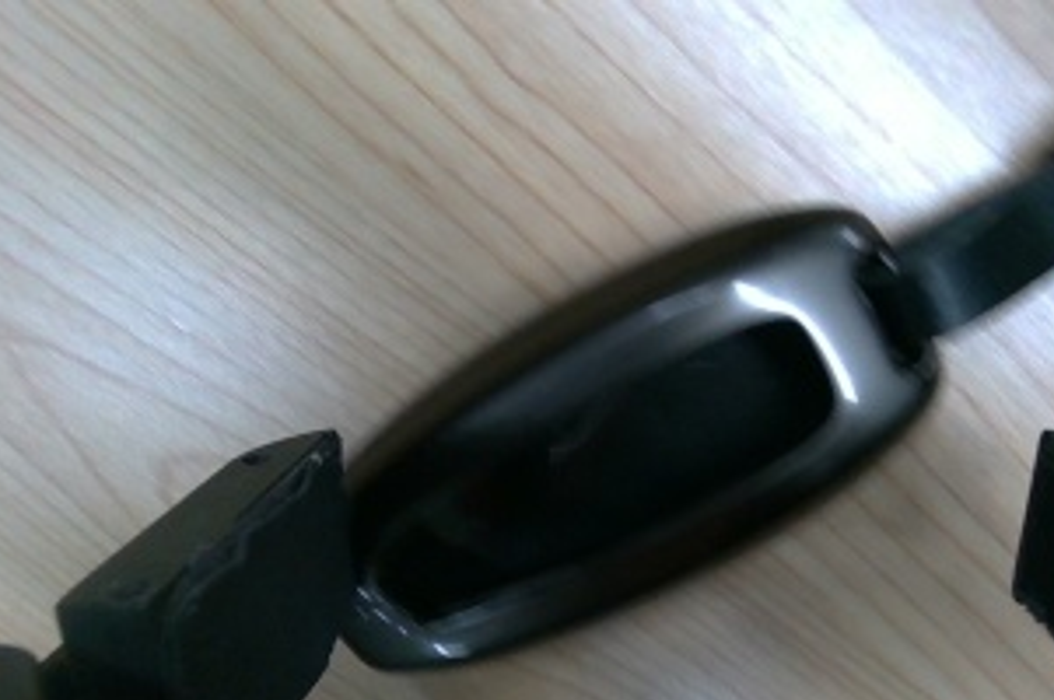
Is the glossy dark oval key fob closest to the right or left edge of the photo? right
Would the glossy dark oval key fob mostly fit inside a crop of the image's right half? yes
